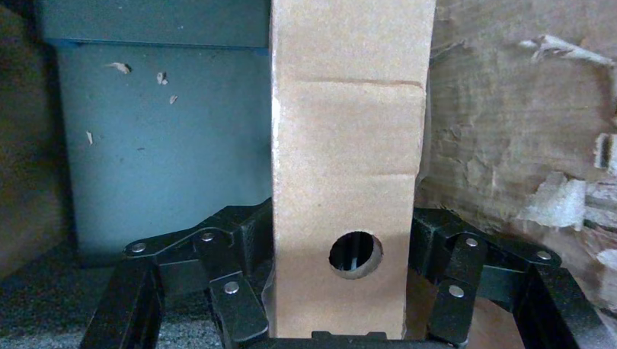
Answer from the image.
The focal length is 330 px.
How much further from the camera does point (x=177, y=18) appear to be than the flat brown cardboard box located at (x=350, y=169)? [centimeters] A rough figure will do. Format: JSON
=> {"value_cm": 12}
Let me know the depth of point (x=101, y=330). [centimeters] A rough figure will do. Format: JSON
=> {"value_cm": 7}
How far off is point (x=585, y=306) from whoever took this picture? [centimeters] A rough figure will do. Format: JSON
=> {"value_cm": 8}
What's the depth to point (x=491, y=206)? [centimeters] A rough figure will do. Format: JSON
=> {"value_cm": 13}
Compared with point (x=431, y=244), is point (x=30, y=69) closer to the camera? Format: JSON
=> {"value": false}
Please tell me the depth of point (x=523, y=145) as seen from the camera. [centimeters] A rough figure will do. Format: JSON
=> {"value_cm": 11}
Measure the flat brown cardboard box located at (x=350, y=169) to point (x=491, y=206), straight line. [centimeters] A rough figure will do. Format: JSON
=> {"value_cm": 6}
